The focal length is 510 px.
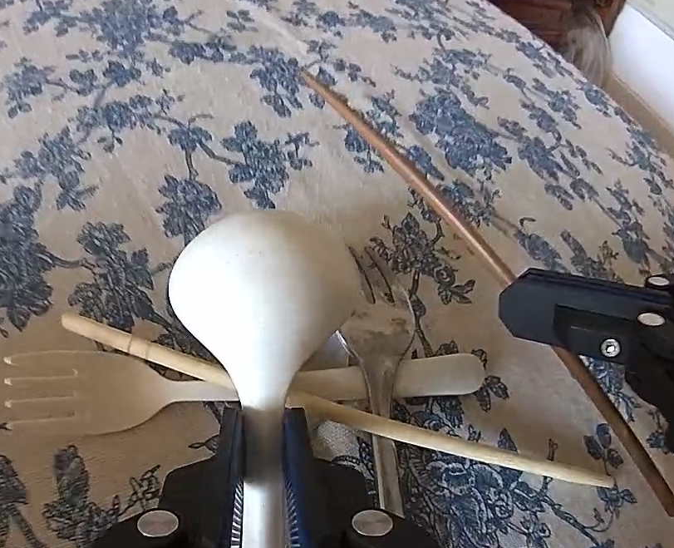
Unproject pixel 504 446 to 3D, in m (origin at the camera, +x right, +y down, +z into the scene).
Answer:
(0.058, 0.057, 0.160)

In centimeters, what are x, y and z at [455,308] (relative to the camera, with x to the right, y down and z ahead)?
(4.5, 1.2, 19.0)

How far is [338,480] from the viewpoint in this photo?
3.67 inches

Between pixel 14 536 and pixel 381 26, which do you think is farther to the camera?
pixel 381 26

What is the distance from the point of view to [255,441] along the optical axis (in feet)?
0.38

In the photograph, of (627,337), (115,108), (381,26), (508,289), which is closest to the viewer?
(627,337)

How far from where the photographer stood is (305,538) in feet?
0.25

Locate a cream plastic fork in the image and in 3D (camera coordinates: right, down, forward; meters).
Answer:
[75,397], at (-0.078, 0.037, 0.135)

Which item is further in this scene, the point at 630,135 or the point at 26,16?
the point at 630,135

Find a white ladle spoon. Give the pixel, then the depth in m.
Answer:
[262,289], 0.124 m

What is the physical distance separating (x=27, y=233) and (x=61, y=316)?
4.4 cm

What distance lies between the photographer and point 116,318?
155mm

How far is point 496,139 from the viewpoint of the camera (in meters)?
0.27

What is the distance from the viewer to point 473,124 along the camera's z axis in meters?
0.27

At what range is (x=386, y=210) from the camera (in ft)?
0.70

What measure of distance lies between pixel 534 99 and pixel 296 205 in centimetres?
20.8

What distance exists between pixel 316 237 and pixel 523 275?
0.07m

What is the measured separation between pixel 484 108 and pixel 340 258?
0.633 feet

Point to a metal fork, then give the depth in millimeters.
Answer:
(378,331), 156 millimeters

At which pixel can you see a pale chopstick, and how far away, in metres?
(349, 418), 0.142 metres

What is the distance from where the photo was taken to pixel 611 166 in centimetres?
28.9
